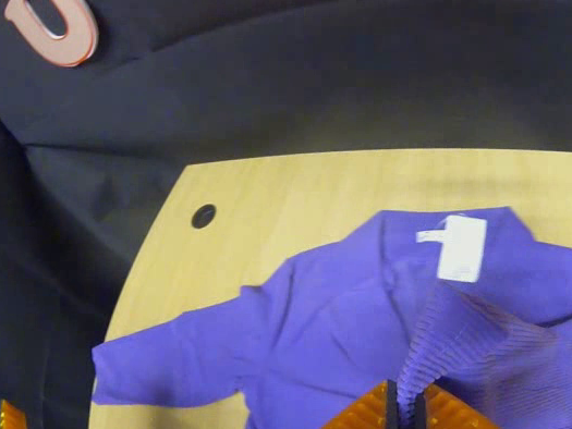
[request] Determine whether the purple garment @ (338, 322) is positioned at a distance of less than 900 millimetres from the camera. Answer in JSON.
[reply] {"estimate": true}
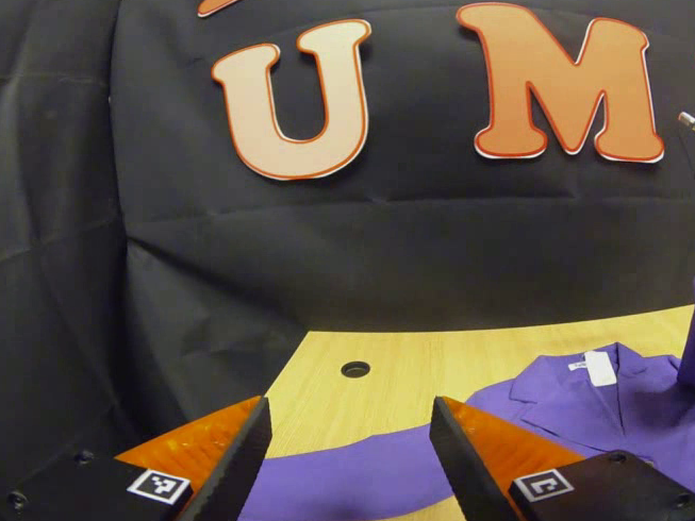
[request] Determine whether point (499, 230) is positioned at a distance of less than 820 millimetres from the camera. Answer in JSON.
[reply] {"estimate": true}
